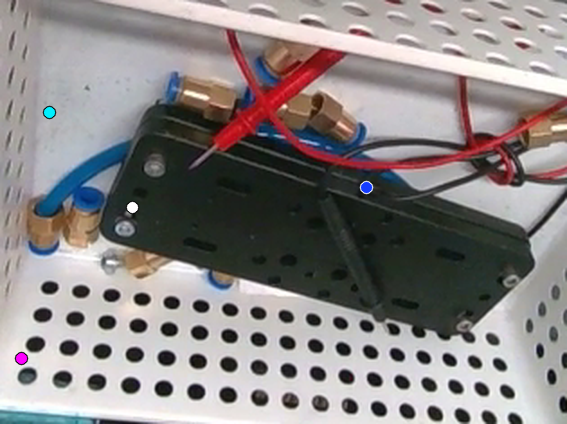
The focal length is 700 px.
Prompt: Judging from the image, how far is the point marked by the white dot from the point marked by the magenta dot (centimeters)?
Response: 8.5 cm

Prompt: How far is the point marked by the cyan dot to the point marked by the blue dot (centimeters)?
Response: 14.0 cm

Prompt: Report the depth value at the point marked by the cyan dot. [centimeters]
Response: 29.8 cm

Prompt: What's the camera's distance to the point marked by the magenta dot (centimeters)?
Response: 31.6 cm

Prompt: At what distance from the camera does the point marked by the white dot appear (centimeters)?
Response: 30.0 cm

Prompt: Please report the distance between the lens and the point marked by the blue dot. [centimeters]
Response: 30.4 cm

